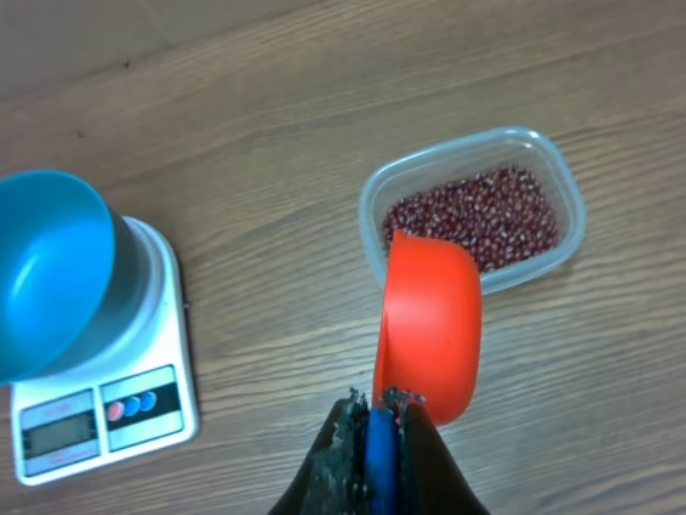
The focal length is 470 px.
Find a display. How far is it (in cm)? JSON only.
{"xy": [69, 431], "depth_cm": 38.0}
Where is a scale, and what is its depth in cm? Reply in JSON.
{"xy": [97, 414], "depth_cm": 38.1}
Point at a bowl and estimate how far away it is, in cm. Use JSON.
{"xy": [465, 156], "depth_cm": 37.0}
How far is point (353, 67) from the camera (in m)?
0.491
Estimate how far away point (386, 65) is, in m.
0.487
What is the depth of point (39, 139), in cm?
51.8
